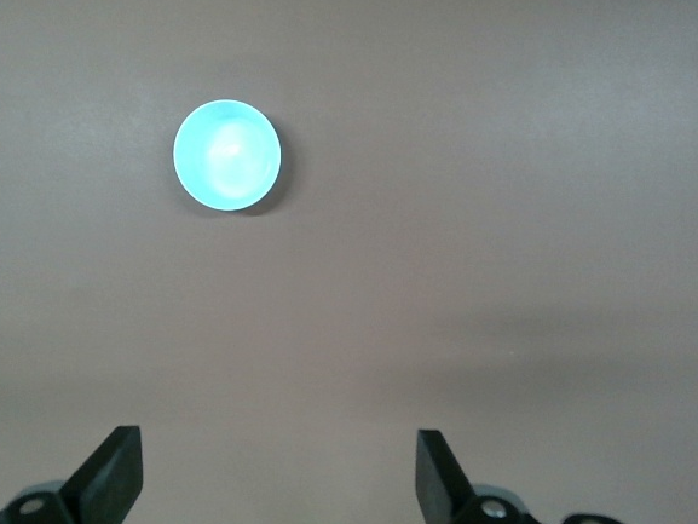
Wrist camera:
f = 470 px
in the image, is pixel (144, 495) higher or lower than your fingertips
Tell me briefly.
In the image, pixel (144, 495) appears lower than the fingertips.

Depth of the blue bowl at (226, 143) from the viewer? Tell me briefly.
549 millimetres from the camera.

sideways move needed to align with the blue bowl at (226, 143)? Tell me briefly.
Maybe 88 millimetres to the left.

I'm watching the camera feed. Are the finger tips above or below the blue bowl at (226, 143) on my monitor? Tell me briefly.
In the frame, the finger tips are below the blue bowl at (226, 143).

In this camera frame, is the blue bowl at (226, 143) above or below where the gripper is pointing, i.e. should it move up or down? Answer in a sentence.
Go up to aim at the blue bowl at (226, 143).

